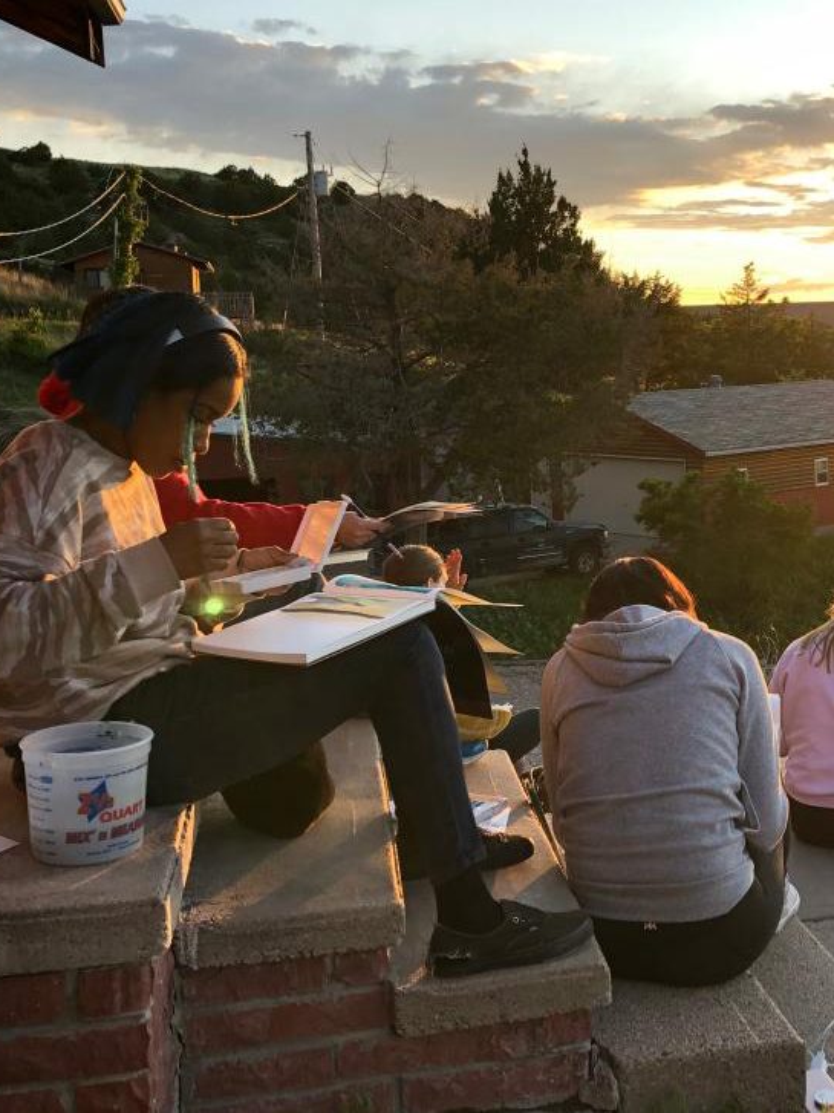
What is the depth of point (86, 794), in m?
2.445
